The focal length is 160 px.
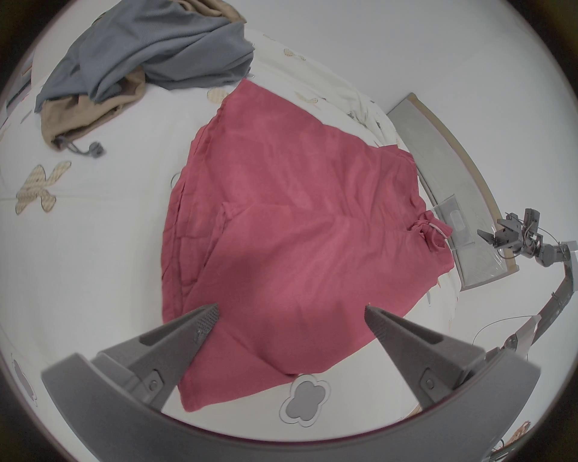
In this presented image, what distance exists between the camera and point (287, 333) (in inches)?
3.60

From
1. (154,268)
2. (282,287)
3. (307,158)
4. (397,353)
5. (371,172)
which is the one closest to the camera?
(397,353)

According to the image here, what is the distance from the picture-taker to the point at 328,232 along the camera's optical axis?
5.86 inches

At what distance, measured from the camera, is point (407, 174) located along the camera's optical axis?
0.322 metres

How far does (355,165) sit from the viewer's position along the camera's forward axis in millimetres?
227

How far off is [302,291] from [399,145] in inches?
34.40

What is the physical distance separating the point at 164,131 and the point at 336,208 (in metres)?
0.196

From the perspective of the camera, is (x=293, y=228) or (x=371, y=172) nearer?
(x=293, y=228)

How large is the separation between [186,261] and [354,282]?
140 mm

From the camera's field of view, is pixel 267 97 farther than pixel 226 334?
Yes

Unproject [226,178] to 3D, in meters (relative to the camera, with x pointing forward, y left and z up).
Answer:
(0.119, 0.051, 0.043)

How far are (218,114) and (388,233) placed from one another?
28.5 cm

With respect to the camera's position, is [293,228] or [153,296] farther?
[293,228]

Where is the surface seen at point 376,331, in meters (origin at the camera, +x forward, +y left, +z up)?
(0.072, -0.050, -0.057)

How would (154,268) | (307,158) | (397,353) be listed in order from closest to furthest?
(397,353)
(154,268)
(307,158)

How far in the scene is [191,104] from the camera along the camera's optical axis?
0.137 metres

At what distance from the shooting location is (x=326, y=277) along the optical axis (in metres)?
0.126

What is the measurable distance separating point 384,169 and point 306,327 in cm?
30.3

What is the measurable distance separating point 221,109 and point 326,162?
0.146m

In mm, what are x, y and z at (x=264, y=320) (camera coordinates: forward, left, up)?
(89, 15, -55)

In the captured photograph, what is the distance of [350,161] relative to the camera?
0.227 metres

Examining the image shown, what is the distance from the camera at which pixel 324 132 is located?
23.3cm

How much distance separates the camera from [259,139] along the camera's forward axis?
0.509 ft
